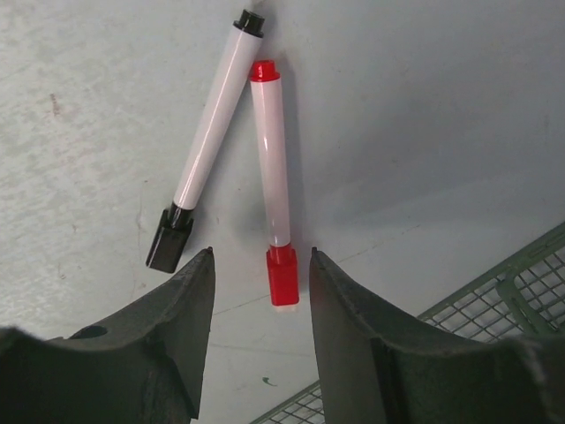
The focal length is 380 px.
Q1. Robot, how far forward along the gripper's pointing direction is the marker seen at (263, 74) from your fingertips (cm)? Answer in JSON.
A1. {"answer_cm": 2.7}

